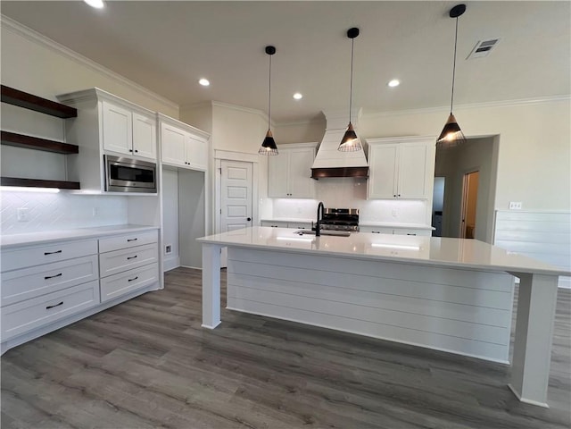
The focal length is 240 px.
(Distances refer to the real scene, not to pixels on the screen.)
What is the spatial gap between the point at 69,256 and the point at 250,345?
6.60 feet

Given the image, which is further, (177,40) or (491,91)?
(491,91)

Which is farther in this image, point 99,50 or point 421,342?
point 99,50

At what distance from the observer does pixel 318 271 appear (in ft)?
7.94

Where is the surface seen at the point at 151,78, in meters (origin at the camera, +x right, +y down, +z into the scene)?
(-1.91, -1.93, 3.36)

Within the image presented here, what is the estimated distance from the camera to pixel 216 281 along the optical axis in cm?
247

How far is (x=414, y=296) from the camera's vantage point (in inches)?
84.7

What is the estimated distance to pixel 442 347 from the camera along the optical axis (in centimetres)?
211

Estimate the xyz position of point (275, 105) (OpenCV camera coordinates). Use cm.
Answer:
(-19, -197, 429)

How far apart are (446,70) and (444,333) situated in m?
3.10

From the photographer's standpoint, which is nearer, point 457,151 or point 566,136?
point 566,136

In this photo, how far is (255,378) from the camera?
1.77 meters

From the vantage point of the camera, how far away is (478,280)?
198cm

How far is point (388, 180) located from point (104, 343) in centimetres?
453

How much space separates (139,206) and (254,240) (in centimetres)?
220

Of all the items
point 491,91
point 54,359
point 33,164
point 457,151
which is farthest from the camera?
point 457,151

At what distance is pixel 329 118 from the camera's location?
4.54 m

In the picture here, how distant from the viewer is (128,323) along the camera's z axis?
8.25 ft

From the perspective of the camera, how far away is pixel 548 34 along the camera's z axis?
2.34 meters

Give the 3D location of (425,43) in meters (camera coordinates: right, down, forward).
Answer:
(1.48, -1.82, 2.51)

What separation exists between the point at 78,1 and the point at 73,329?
3.04 meters

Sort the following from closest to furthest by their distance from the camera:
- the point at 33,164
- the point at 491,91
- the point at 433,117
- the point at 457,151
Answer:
the point at 33,164
the point at 491,91
the point at 433,117
the point at 457,151

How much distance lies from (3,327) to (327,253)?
8.96ft
